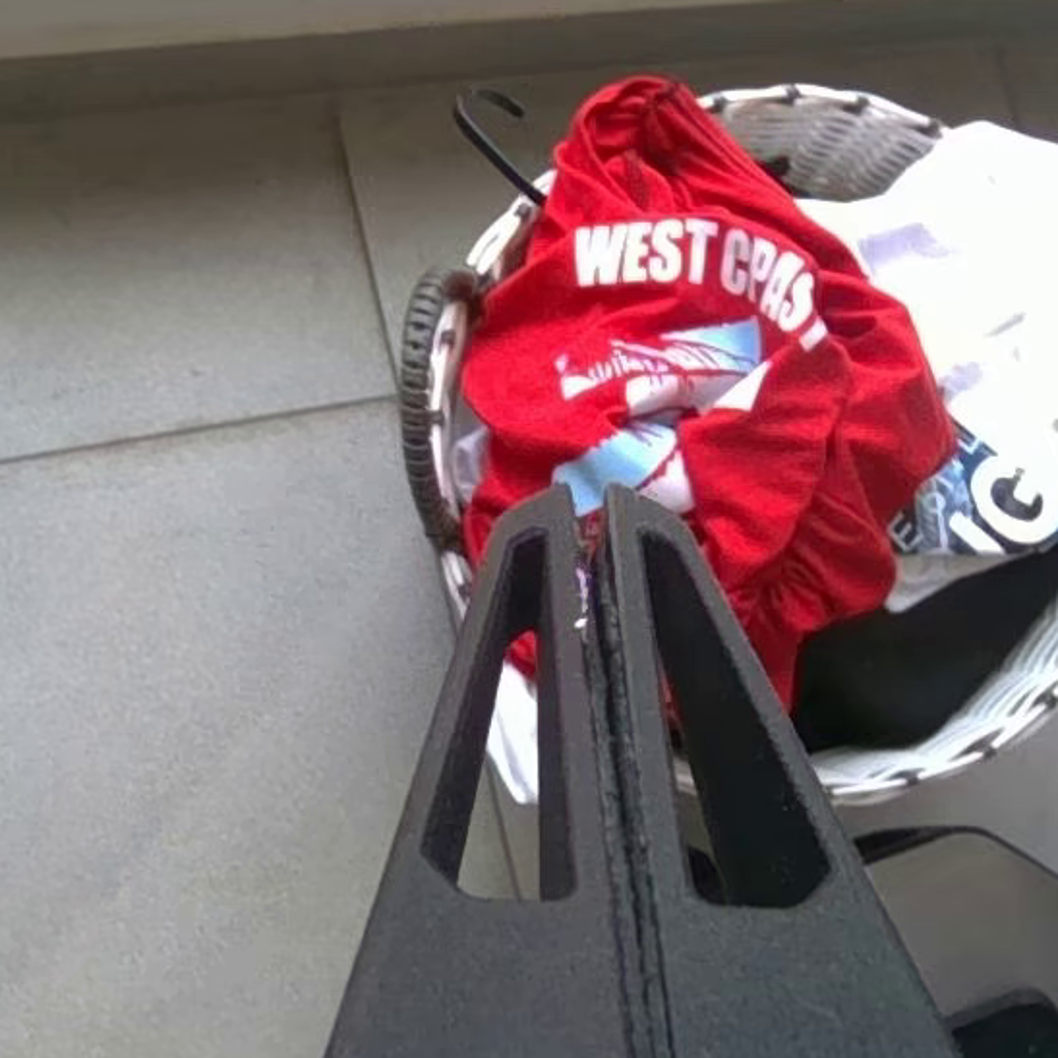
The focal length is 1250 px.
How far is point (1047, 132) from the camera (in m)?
1.043
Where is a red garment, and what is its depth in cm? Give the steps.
Location: (691, 352)
Endpoints: (497, 284), (922, 481)
Span in the image = √((922 − 497)² + (481 − 284)²) = 468 px
Actual span ≈ 20.2 cm
Distance = focal length × actual span ÷ span in the image = 1250 × 20.2 ÷ 468 = 54.0 cm
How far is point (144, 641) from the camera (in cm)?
84.7
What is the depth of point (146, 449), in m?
0.869
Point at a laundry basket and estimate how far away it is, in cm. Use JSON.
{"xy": [836, 140], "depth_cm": 65.1}
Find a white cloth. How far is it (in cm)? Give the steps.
Location: (991, 236)
Endpoints: (958, 128), (1048, 542)
Span in the image = √((1048 − 958)² + (542 − 128)²) = 424 px
Actual span ≈ 21.6 cm
Distance = focal length × actual span ÷ span in the image = 1250 × 21.6 ÷ 424 = 63.7 cm
